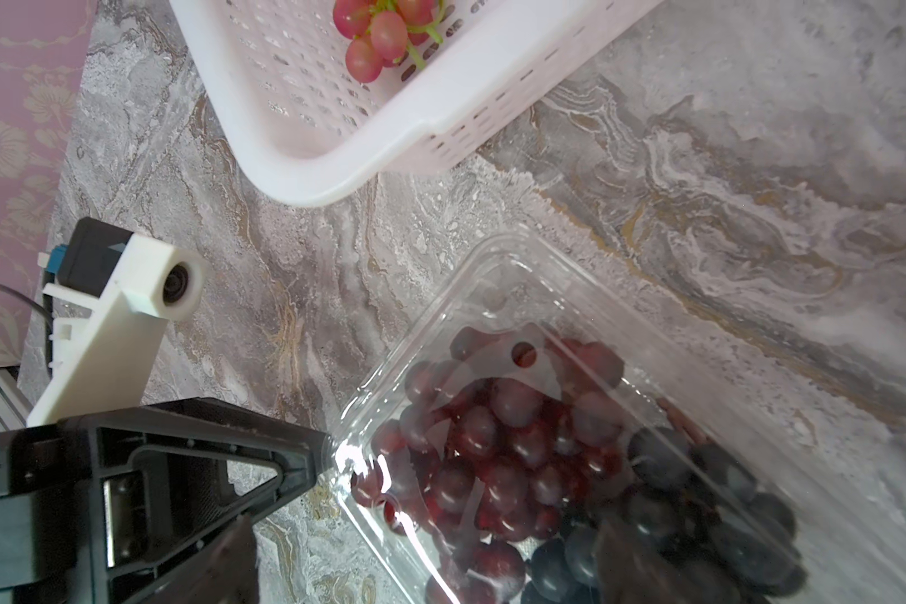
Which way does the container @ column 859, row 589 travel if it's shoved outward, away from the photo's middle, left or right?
Right.
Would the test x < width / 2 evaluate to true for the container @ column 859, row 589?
No.
